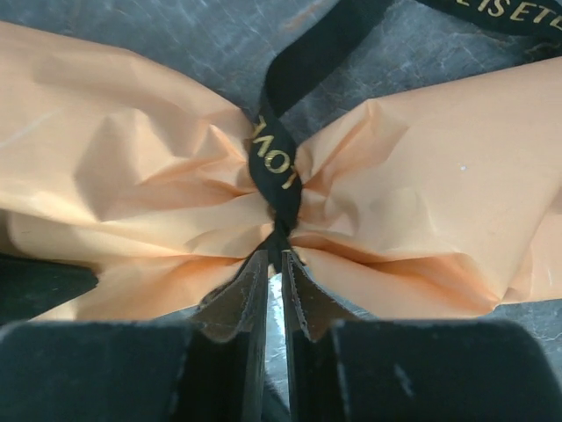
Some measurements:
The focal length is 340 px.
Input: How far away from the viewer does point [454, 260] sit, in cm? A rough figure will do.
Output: 14 centimeters.
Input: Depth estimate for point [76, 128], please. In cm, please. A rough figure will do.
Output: 15 centimeters.
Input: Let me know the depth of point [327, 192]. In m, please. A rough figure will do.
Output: 0.16 meters.
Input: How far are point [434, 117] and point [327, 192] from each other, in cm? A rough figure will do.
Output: 6 centimeters.
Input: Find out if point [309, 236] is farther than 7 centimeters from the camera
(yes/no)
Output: Yes.
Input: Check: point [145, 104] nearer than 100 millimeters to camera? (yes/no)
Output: No.
